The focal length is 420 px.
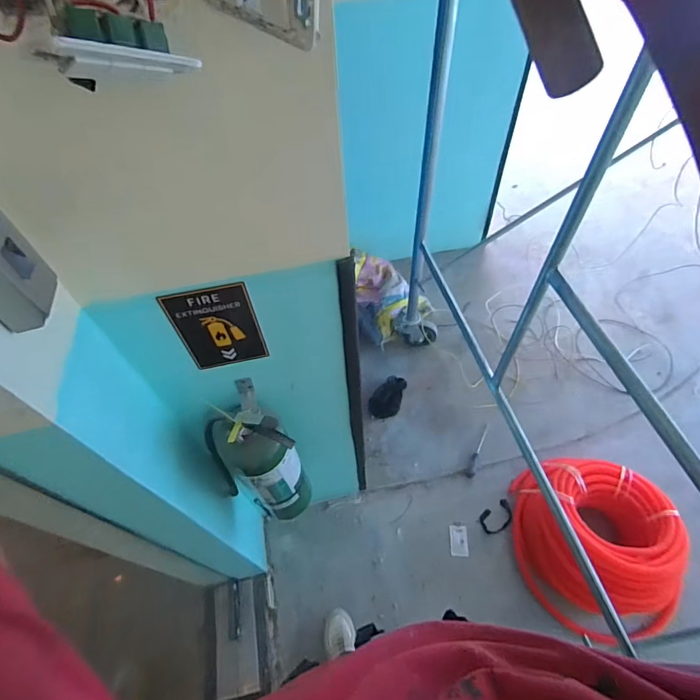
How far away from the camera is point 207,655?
1.206 m

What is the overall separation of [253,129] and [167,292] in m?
0.255

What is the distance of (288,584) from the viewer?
131.6 centimetres

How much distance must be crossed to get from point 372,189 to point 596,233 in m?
1.130

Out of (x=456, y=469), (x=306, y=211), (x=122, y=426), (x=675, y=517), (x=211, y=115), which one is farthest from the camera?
(x=456, y=469)

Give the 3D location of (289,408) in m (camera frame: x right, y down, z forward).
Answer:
(-0.207, 0.201, 1.431)

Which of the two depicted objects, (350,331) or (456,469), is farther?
(456,469)

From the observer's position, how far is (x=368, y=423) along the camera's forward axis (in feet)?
5.307

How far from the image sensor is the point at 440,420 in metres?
1.609

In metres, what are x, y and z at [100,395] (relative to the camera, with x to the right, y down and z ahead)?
(-0.353, 0.064, 0.588)

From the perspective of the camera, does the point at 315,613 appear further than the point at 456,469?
No

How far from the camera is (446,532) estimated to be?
1375mm

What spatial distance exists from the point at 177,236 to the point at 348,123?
1.618m

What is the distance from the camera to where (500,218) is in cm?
212.9

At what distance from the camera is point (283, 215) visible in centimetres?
53.5

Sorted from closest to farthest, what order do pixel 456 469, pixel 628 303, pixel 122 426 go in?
pixel 122 426, pixel 456 469, pixel 628 303

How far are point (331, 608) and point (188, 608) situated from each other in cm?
43.0

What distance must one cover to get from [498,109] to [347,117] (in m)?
0.644

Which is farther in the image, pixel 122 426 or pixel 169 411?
pixel 169 411

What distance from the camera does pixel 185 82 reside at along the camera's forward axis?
1.448 feet

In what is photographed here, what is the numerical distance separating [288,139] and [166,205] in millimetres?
176

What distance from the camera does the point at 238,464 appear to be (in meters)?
0.802

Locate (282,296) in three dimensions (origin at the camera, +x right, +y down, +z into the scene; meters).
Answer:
(-0.205, -0.163, 1.257)
